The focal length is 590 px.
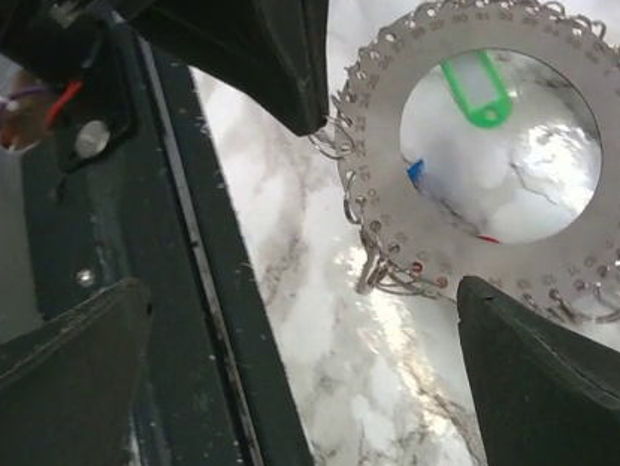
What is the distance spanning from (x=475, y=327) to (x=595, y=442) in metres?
0.05

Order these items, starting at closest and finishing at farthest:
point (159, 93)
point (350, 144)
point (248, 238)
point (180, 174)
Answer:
point (350, 144) < point (248, 238) < point (180, 174) < point (159, 93)

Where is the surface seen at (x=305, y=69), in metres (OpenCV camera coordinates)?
(-0.001, -0.055, 0.195)

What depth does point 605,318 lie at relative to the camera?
0.785ft

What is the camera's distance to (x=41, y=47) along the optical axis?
0.41 m

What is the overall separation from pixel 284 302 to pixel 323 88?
0.450 feet

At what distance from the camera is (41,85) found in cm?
47.7

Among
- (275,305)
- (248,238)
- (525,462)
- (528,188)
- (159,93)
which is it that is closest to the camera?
(525,462)

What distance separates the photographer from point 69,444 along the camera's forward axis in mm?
102

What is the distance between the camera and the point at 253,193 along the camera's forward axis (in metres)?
0.35

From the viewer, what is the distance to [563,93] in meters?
0.27

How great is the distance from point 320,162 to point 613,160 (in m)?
0.15

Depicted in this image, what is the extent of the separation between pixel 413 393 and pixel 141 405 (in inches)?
6.38

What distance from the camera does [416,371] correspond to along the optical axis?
0.27 metres

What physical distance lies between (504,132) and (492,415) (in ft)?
0.65

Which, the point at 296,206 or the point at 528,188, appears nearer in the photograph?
the point at 528,188

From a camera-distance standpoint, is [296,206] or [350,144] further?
[296,206]

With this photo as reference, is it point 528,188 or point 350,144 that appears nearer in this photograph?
point 350,144

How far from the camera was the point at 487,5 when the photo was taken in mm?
243

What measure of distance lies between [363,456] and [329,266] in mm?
94

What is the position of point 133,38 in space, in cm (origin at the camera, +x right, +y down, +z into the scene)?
(-13.4, -14.8, 44.2)

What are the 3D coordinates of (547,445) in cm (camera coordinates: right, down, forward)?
(3.5, 3.2, 8.7)

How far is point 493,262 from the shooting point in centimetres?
23.2
